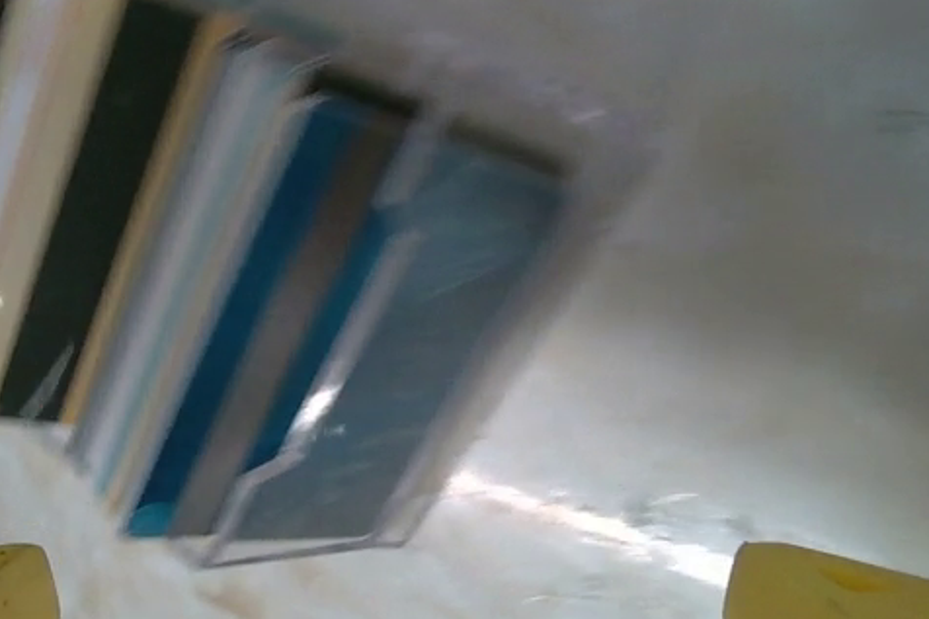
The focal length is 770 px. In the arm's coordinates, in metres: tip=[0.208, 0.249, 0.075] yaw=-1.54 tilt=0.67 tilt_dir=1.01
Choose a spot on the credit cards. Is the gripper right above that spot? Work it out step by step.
Credit cards: pixel (135, 247)
Going straight down, the gripper lands at: (577, 445)
Gap right in the image ≈ -0.061 m
Gap up in the image ≈ 0.039 m
Image right, in the arm's axes = (cos(yaw), sin(yaw)) = (cos(-1.54), sin(-1.54)) = (0.031, -1.000)
Image up, in the arm's axes = (-sin(yaw), cos(yaw)) = (1.000, 0.031)
Move = gap right * image right + gap up * image up = -0.061 * (0.031, -1.000) + 0.039 * (1.000, 0.031) = (0.037, 0.062) m
Goal = tip + move = (0.208, 0.249) + (0.037, 0.062) = (0.245, 0.311) m
Length of the move = sqrt(0.037^2 + 0.062^2) = 0.072 m
Lined up (within 0.02 m)? 0.072 >= 0.02, so no
